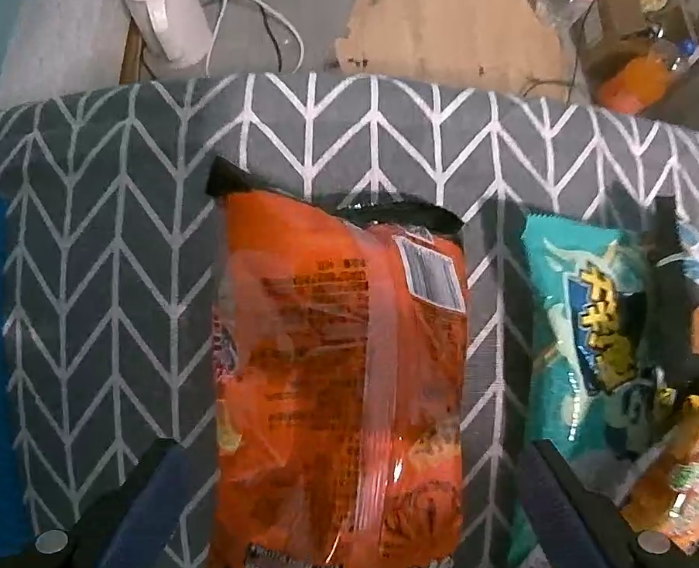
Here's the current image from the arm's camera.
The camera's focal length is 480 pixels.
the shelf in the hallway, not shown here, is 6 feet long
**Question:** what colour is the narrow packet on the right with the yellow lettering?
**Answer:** teal

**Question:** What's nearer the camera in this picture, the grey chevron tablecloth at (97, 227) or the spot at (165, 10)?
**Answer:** grey chevron tablecloth

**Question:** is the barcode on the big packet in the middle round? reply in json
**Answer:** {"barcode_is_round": false, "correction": "the barcode label is rectangular"}

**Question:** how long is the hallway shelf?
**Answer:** 6 feet

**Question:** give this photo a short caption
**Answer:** packaged goods on a patterned cloth

